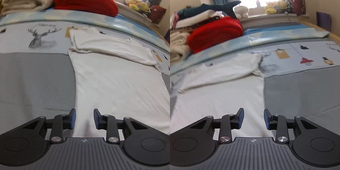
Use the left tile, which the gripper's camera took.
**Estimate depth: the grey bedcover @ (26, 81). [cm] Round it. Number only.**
25

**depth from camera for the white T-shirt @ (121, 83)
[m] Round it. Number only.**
0.31

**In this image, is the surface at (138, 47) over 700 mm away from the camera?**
no

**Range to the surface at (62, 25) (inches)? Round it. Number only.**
18

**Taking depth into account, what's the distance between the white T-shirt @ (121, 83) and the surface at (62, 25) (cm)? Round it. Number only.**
44

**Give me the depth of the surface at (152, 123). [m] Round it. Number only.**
0.25

